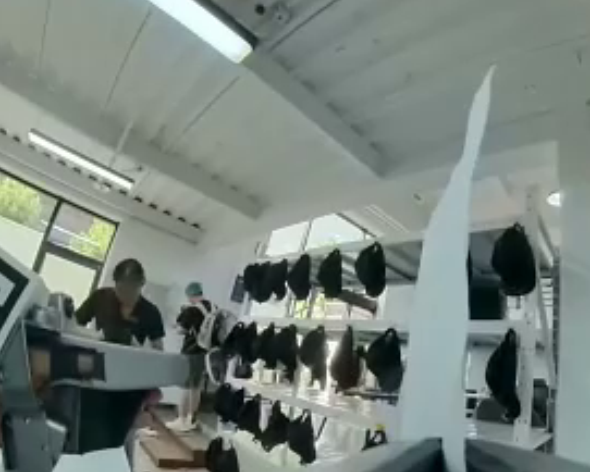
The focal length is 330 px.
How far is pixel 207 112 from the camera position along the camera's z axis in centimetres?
275.6

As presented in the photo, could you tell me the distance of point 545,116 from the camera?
5.025ft

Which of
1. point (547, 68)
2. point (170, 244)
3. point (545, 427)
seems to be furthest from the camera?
point (170, 244)

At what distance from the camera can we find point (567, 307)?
1042mm

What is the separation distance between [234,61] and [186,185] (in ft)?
6.407

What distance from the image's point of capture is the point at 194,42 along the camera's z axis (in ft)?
6.954

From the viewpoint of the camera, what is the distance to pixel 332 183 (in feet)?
10.138

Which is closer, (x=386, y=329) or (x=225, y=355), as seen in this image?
(x=386, y=329)

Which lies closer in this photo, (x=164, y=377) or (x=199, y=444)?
(x=164, y=377)

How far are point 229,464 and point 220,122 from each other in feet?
8.069

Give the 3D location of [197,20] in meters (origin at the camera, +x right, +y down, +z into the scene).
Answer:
(-0.533, -1.004, 1.553)

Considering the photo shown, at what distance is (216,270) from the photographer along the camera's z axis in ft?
17.035

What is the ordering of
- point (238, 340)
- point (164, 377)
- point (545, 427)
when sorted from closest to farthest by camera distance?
1. point (164, 377)
2. point (545, 427)
3. point (238, 340)

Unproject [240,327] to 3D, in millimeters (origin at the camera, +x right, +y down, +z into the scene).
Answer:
(-368, 575, 2196)

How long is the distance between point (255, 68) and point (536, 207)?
1718 millimetres

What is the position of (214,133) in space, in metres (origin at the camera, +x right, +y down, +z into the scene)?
(-0.720, -0.872, 3.022)

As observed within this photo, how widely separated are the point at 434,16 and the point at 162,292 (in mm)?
4517

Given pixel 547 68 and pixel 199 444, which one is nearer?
pixel 547 68

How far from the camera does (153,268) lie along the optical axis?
15.684ft

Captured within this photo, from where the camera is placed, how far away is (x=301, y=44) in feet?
6.138

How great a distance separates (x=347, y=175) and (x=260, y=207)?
1.425m

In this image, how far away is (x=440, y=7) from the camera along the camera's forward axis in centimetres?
134.0

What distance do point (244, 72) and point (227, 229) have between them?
9.508ft
